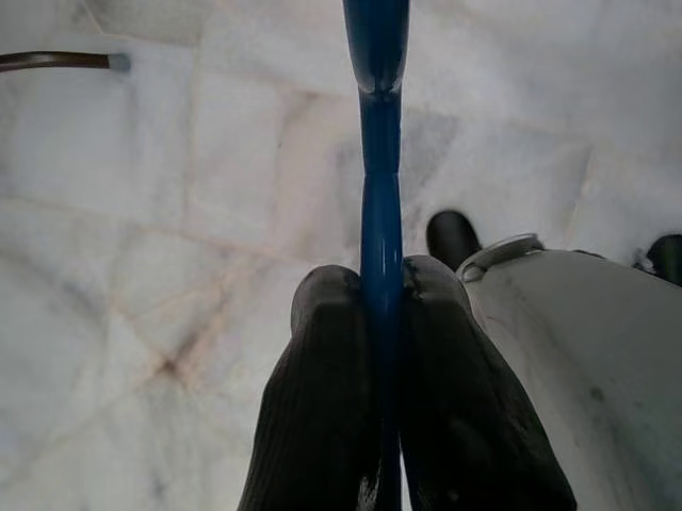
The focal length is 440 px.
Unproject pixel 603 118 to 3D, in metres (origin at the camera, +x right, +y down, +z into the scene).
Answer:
(0.347, -0.182, 0.572)

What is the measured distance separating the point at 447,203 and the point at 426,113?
0.427ft

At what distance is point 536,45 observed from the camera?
57.5 cm

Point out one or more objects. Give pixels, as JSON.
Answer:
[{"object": "blue hanger", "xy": [383, 149]}]

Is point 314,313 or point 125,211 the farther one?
point 125,211

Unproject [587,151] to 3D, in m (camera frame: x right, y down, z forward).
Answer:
(0.329, -0.139, 0.578)

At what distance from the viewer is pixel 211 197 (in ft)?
2.177

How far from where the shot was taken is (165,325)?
698mm

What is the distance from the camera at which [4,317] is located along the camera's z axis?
0.769 metres

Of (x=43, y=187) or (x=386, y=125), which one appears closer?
(x=386, y=125)

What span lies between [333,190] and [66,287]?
492 millimetres

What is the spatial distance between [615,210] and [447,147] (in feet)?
0.796

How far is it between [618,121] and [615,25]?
12.5 cm

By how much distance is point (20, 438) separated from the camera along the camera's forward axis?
0.796 metres

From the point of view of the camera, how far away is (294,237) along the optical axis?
2.129ft

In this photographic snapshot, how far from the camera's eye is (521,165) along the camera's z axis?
1.942 ft

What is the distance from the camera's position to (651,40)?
557mm

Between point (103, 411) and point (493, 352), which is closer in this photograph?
point (493, 352)
